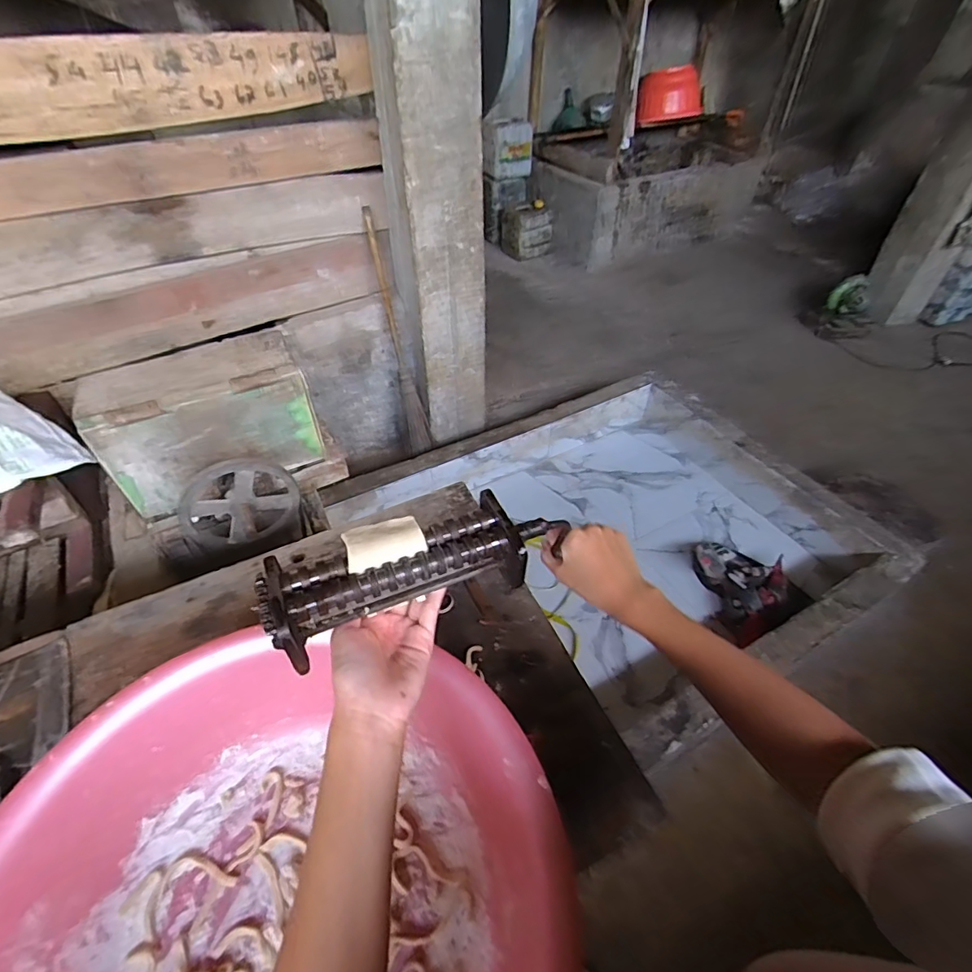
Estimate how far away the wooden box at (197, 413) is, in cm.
93.9
